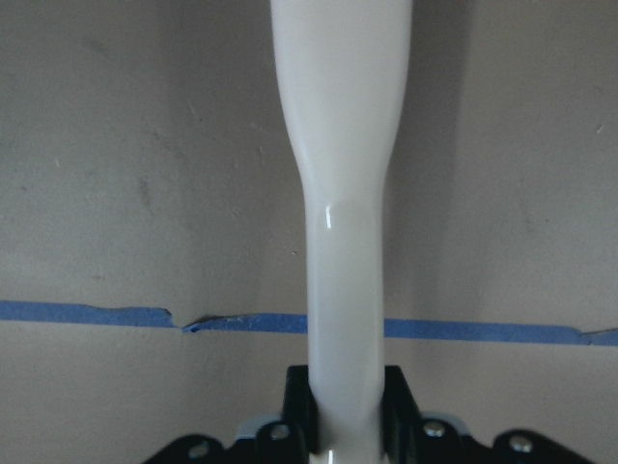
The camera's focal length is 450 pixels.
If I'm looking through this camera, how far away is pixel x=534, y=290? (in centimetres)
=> 21 centimeters
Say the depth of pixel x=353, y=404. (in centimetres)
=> 14 centimeters
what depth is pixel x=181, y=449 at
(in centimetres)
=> 10 centimeters
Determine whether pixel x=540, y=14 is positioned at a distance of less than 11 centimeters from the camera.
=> no
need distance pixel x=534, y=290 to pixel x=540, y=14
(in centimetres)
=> 12 centimeters
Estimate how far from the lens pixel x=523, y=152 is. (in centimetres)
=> 18 centimeters
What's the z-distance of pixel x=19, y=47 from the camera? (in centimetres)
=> 17 centimeters
